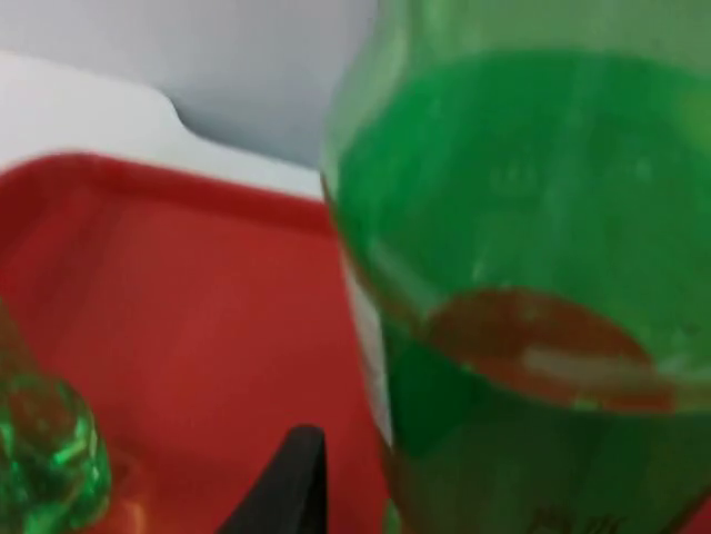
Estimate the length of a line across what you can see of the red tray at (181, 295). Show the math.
Physical size: about 12.7 cm
Opposite edges: (29, 344), (356, 344)
Size in the image = 356 - 29 = 327 px
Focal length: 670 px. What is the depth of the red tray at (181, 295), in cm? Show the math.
Distance = focal length * physical size / size in the image = 670 * 12.7 / 327 = 26.0 cm
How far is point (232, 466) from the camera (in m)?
0.23
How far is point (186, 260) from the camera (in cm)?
29.3
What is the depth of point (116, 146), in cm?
34.8
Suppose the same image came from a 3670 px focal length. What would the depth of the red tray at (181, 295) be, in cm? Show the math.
Distance = focal length * physical size / size in the image = 3670 * 12.7 / 327 = 142.5 cm
